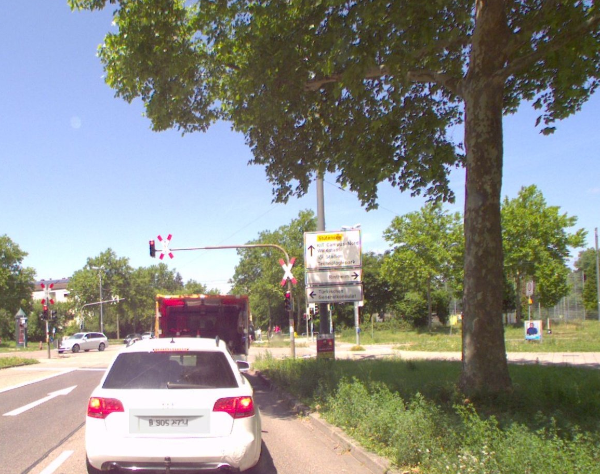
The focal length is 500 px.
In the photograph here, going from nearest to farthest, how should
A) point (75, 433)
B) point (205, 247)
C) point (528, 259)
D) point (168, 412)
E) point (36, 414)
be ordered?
point (168, 412) → point (75, 433) → point (36, 414) → point (205, 247) → point (528, 259)

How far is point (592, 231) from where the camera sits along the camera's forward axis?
5359 cm

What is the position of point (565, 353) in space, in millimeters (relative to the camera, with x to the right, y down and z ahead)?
(10037, 4716, 22544)

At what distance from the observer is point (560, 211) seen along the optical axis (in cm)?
5730

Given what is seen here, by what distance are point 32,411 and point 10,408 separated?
71cm

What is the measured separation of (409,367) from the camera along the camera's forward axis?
1628 cm

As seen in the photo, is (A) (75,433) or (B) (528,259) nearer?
(A) (75,433)

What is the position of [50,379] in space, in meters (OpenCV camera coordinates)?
(-7.85, 4.33, 14.16)

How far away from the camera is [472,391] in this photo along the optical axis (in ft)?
27.4

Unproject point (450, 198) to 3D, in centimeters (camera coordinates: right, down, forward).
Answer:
(282, -68, 1148)

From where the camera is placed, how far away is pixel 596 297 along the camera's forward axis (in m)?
66.5

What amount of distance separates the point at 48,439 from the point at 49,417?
78.8 inches

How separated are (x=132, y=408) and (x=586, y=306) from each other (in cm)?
7458

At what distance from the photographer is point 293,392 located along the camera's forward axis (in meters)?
10.4

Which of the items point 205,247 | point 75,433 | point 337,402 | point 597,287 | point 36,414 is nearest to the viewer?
point 75,433

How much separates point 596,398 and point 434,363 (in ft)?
30.7

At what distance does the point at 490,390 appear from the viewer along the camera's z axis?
8.31m

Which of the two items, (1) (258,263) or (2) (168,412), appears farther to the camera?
(1) (258,263)

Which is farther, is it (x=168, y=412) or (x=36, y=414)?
(x=36, y=414)

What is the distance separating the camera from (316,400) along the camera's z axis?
8897mm

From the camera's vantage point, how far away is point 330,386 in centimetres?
891

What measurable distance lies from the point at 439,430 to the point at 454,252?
50.4 m

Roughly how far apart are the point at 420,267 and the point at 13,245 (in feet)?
172
